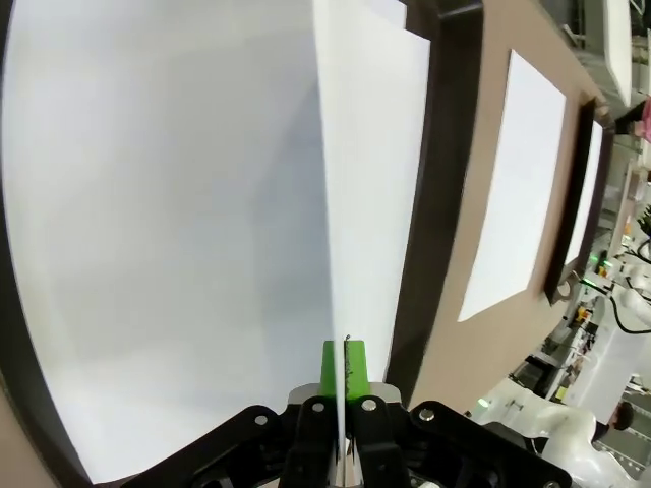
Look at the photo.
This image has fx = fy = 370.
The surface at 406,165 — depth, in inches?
9.4 inches
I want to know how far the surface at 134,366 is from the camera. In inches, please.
6.4 inches
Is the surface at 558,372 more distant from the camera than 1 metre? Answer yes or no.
yes
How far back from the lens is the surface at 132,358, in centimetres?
16.1 centimetres
